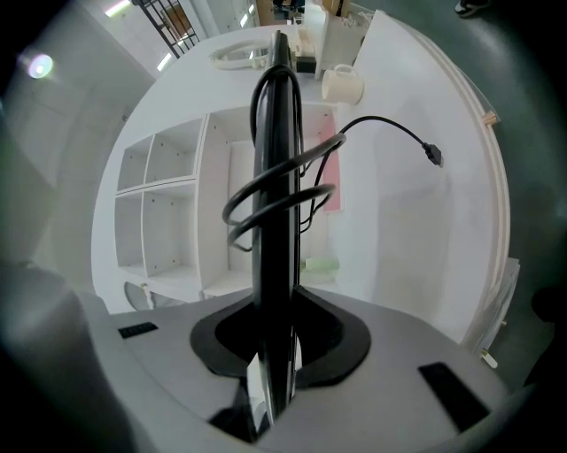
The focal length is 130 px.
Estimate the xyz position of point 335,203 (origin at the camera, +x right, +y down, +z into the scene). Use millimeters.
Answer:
(193, -82, 494)

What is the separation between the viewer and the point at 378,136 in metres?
0.223

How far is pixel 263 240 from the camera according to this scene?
71 millimetres

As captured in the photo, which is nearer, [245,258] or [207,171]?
[207,171]

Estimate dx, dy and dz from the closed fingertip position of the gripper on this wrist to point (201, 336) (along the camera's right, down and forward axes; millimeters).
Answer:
(-28, -6, -66)

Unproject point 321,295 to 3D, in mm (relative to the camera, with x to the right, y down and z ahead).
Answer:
(24, 47, 81)

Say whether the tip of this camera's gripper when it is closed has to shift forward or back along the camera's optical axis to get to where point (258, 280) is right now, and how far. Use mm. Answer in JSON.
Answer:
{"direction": "back", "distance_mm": 34}

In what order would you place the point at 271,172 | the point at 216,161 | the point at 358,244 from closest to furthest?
the point at 271,172 → the point at 358,244 → the point at 216,161

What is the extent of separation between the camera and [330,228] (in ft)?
1.915

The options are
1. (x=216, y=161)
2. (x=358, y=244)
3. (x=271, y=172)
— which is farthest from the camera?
(x=216, y=161)

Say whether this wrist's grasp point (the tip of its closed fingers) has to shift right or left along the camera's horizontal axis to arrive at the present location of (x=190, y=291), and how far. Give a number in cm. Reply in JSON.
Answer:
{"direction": "left", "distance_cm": 34.1}

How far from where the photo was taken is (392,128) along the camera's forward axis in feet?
0.576

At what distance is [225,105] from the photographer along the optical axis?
1.268 ft

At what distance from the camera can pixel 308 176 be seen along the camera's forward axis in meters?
0.626

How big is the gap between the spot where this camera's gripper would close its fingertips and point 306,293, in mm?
33

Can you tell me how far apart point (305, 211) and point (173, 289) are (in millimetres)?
666

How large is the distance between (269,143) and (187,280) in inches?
25.12

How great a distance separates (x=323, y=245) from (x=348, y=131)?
0.482 metres

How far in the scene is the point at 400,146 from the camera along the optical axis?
0.169 metres

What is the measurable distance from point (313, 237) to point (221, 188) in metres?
0.491

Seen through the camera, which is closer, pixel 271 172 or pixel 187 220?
pixel 271 172

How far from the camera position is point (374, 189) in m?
0.270

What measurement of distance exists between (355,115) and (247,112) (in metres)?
0.386

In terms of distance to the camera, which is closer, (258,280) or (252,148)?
(258,280)

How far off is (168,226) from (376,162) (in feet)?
2.950

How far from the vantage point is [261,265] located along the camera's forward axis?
0.234 ft

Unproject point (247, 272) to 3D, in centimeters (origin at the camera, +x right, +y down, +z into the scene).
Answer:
(-18.7, 24.3, 63.5)
